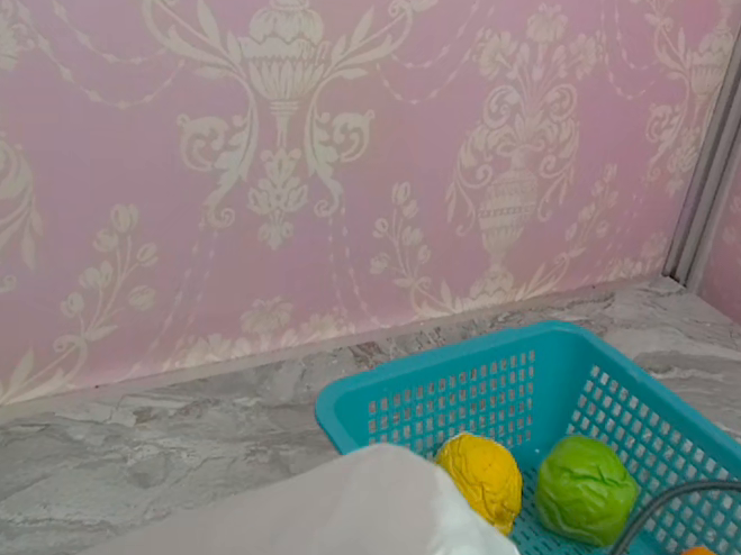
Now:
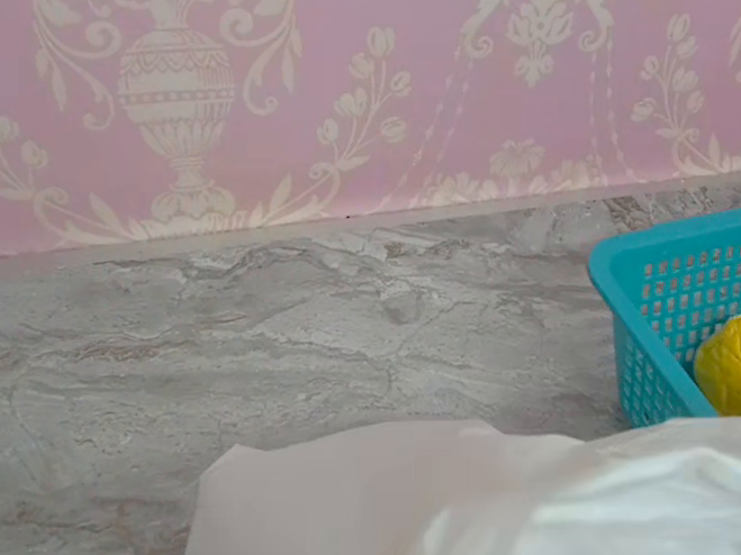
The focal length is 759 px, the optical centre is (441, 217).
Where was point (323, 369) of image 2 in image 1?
[63, 543]
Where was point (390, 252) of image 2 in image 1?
[139, 417]
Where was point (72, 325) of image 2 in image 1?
out of view
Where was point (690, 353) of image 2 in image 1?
hidden
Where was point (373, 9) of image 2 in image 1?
[116, 189]
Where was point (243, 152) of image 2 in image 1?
out of view
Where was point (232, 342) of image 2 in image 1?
out of view
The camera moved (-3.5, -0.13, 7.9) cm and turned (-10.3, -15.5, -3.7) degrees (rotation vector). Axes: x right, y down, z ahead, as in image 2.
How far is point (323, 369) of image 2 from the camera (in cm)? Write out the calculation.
Same point in image 1: (63, 543)
Lens distortion: small, but non-square pixels can throw off triangulation
Depth by eye ≈ 50.7 cm
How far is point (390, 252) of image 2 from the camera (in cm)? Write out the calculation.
Same point in image 1: (139, 417)
Lens distortion: small, but non-square pixels can throw off triangulation
Depth by eye ≈ 60.7 cm
